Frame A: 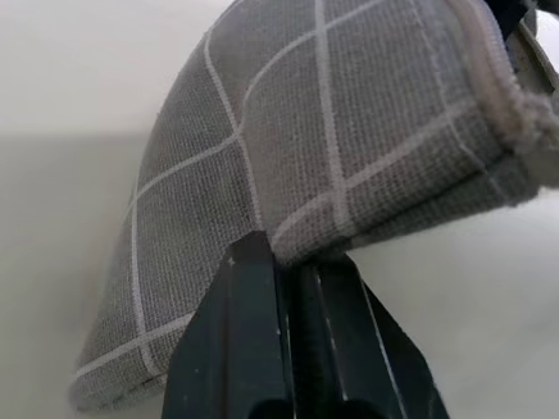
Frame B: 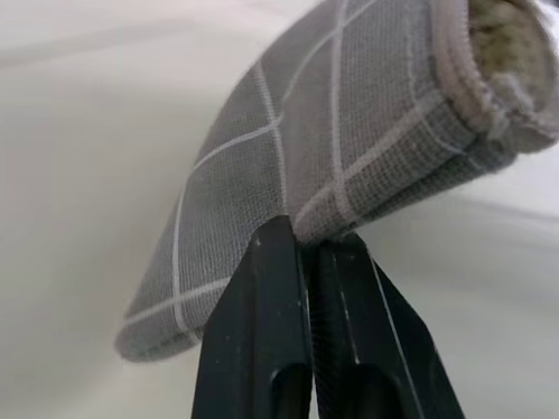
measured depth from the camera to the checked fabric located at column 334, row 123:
0.08 m.
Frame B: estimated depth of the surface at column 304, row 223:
0.08 m.
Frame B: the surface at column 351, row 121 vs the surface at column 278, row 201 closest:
The surface at column 351, row 121.
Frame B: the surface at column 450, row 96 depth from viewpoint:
0.06 m.
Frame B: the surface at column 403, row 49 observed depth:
0.07 m.
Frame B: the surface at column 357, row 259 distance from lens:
0.07 m.
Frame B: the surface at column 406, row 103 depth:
0.06 m.
